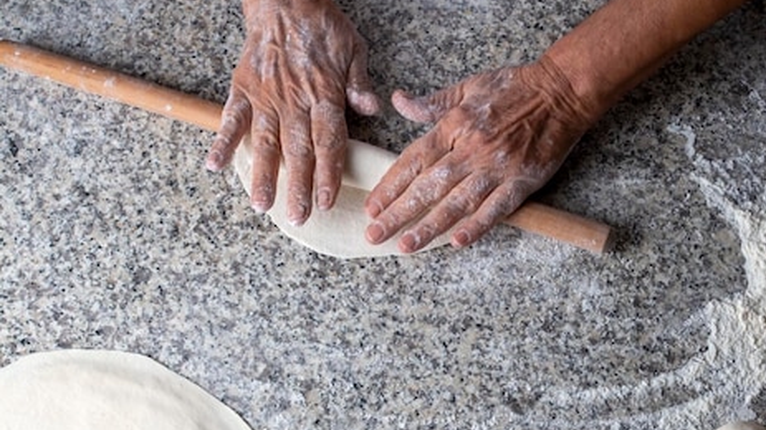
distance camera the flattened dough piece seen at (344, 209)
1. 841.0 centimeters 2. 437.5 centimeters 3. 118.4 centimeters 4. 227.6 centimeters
3
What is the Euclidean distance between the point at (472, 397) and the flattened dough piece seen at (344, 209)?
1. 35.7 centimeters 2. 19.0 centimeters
2
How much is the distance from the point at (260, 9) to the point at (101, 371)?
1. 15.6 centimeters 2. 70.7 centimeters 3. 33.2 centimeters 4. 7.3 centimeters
3
